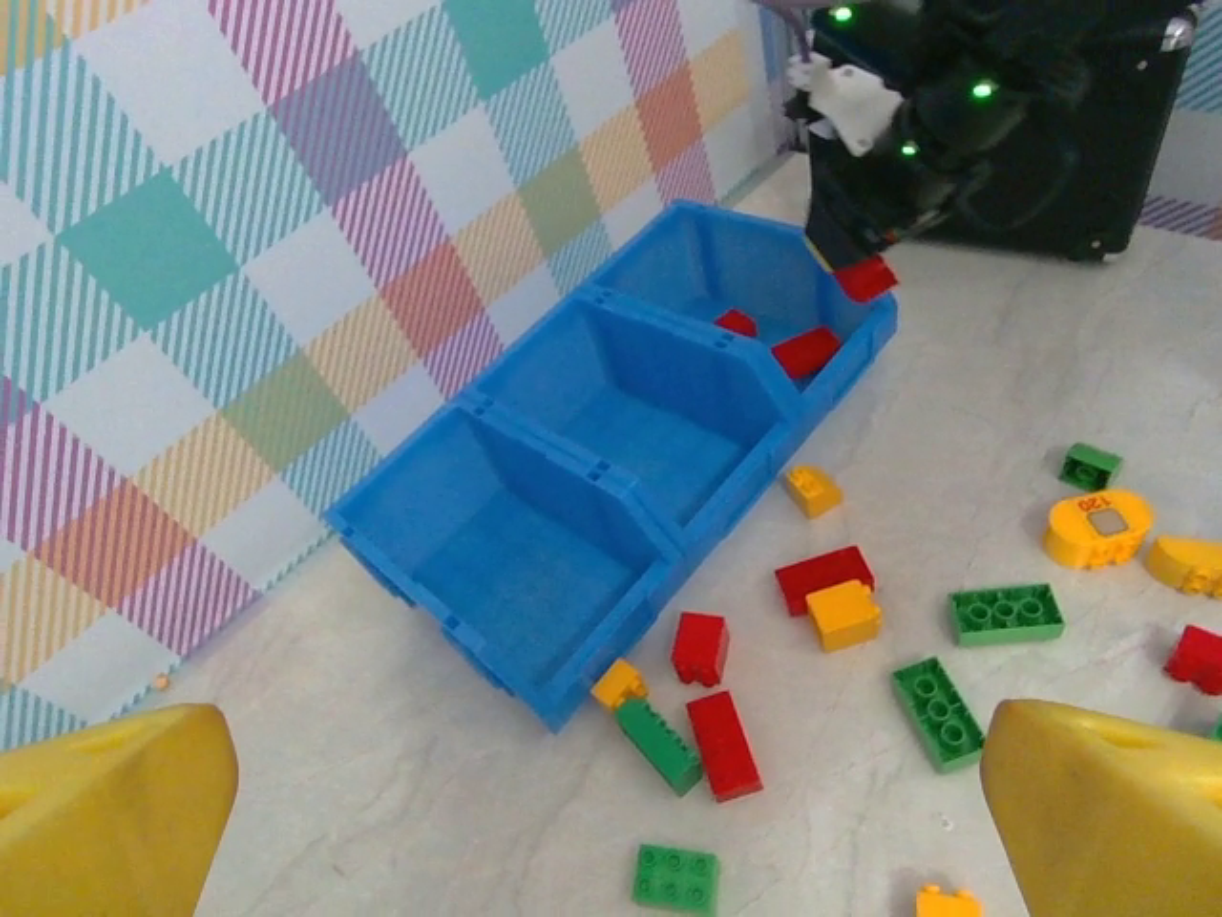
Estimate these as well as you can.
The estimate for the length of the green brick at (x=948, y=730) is 0.065 m.
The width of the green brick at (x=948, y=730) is 0.035 m.
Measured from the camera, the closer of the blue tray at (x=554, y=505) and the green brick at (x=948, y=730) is the green brick.
